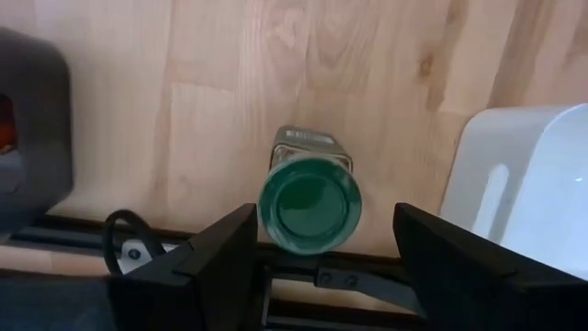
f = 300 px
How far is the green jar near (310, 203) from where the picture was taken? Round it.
12 cm
